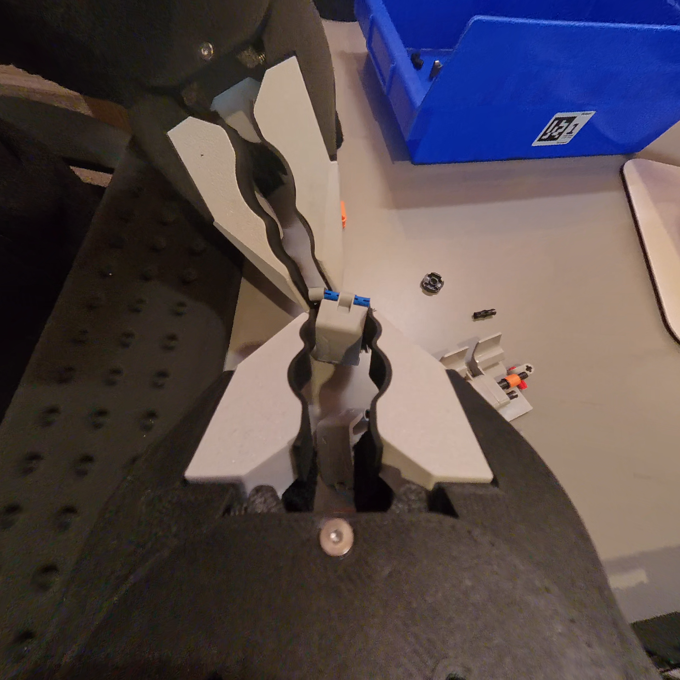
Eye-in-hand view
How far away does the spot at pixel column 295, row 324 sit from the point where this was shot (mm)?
The spot at pixel column 295, row 324 appears at a camera distance of 117mm.

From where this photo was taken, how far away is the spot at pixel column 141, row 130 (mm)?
The estimated depth of the spot at pixel column 141, row 130 from the camera is 128mm.

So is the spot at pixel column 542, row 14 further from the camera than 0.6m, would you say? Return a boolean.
False

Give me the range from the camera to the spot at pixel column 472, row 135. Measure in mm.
The spot at pixel column 472, row 135 appears at a camera distance of 248mm.

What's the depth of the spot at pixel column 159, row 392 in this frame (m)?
From the viewpoint of this photo, the spot at pixel column 159, row 392 is 0.152m away.

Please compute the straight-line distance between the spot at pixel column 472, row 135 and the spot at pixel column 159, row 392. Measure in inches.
The real-world distance between the spot at pixel column 472, row 135 and the spot at pixel column 159, row 392 is approximately 12.2in.

